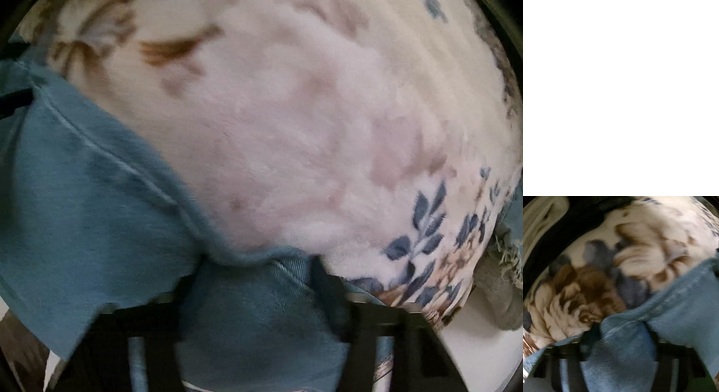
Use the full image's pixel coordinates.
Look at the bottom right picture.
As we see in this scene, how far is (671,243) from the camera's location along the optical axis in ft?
0.34

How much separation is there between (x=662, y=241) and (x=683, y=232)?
0.06 meters

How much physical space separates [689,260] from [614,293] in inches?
4.70

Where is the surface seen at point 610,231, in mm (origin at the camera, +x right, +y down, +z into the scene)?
(-12, -79, 98)

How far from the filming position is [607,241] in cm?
10.1

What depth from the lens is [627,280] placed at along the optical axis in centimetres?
10.5

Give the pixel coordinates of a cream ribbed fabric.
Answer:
[528,241]

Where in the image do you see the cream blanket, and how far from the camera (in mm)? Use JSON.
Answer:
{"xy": [641, 241], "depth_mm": 103}

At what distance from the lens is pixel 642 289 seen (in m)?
0.10

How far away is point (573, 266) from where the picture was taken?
9.9cm

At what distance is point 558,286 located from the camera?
10.1cm

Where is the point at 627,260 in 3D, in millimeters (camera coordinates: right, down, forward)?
(7, -39, 102)

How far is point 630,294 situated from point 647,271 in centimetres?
3.4

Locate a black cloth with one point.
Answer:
(561, 241)

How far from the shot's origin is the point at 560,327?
0.349 feet

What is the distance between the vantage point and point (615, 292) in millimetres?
106

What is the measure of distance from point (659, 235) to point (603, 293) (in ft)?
0.37

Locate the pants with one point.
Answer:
[686, 301]
